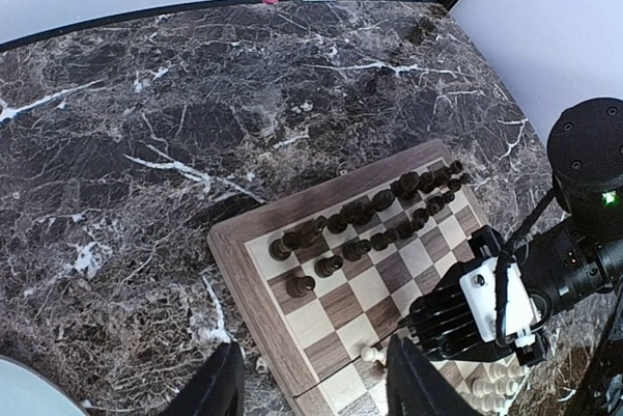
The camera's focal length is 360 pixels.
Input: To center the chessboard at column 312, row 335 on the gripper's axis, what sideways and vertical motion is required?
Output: 0.1 cm to the right; 12.9 cm down.
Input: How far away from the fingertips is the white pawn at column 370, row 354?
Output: About 18.4 cm.
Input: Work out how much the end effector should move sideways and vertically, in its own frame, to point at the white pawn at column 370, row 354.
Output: 4.6 cm to the right; 14.3 cm down.
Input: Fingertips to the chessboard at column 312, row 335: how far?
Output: About 17.2 cm.
